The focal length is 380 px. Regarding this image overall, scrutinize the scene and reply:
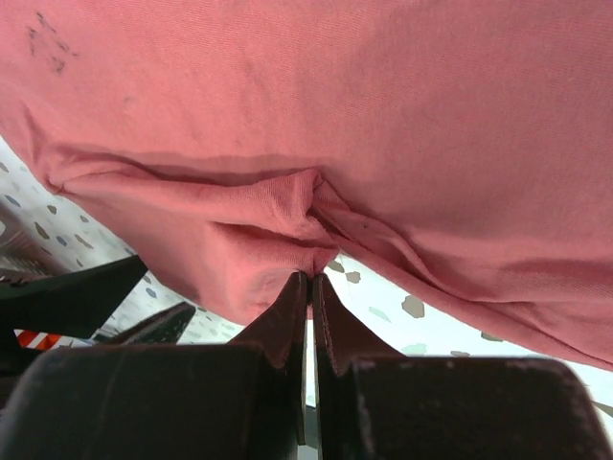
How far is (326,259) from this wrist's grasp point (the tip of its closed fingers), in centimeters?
1.1

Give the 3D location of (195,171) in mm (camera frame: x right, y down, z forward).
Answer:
(-59, -33, 189)

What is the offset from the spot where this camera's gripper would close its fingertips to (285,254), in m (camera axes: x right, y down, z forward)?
(-0.011, -0.010, 0.011)

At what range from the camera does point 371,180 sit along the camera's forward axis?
14.7 cm

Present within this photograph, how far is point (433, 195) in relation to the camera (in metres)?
0.139

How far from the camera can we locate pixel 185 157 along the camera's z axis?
0.607ft

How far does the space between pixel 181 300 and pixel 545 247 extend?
0.278m

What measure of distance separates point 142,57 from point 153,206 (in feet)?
0.257

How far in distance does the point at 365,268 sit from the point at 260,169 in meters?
0.070

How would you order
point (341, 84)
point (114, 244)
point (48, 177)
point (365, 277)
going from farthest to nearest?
point (114, 244)
point (48, 177)
point (365, 277)
point (341, 84)

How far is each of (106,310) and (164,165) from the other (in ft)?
0.484

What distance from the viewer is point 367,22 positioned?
0.358 feet

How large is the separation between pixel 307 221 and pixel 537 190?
8.0cm

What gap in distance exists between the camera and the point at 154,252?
0.871 feet

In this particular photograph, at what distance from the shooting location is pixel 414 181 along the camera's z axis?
139mm

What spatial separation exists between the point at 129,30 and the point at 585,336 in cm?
21.5

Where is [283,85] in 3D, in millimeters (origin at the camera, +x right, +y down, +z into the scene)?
(-11, -54, 135)

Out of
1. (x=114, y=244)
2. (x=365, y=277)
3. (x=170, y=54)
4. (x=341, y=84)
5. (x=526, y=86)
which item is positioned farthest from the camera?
(x=114, y=244)

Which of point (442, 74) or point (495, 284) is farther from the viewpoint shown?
point (495, 284)

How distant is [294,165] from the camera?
0.522ft

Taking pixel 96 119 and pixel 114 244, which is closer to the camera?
pixel 96 119

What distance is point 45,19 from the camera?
16.1cm

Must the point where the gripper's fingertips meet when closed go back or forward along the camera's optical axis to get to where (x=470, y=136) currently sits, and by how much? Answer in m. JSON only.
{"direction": "back", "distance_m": 0.030}

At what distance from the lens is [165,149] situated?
188 mm

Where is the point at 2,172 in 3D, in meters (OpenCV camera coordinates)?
(-0.250, -0.051, 0.298)

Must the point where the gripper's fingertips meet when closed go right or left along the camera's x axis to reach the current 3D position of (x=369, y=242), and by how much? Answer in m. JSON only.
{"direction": "right", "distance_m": 0.025}

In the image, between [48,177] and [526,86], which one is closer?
[526,86]
